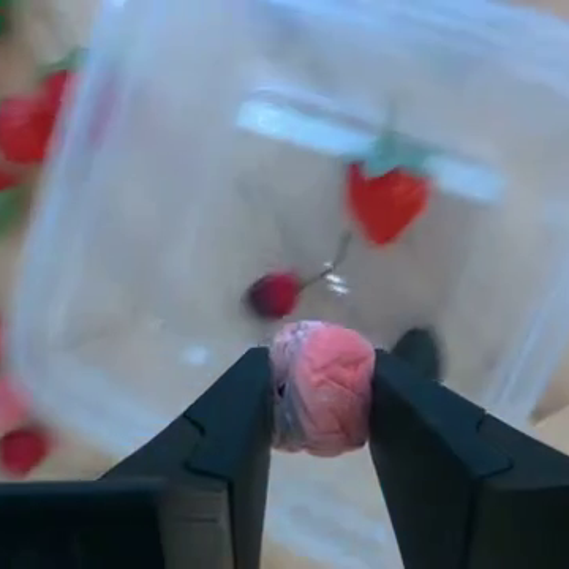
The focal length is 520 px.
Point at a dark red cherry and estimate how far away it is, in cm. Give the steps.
Position in the image: (274, 293)
Edges: (255, 314), (294, 275)
Span in the image = √((294 − 255)² + (314 − 275)²) = 55 px
Real span ≈ 2.4 cm
Distance from the camera = focal length × real span / span in the image = 520 × 2.4 / 55 = 22.7 cm
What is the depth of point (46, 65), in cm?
26.1
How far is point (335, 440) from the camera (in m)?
0.089
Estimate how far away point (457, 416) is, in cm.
7.4
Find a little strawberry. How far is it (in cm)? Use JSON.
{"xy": [388, 199], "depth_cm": 20.2}
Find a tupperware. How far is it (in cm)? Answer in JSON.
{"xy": [133, 237], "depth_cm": 25.8}
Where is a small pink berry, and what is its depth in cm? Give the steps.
Position in the image: (321, 384)
Edges: (322, 321), (322, 455)
Span in the image = 455 − 321 = 134 px
Real span ≈ 2.3 cm
Distance from the camera = focal length × real span / span in the image = 520 × 2.3 / 134 = 8.9 cm
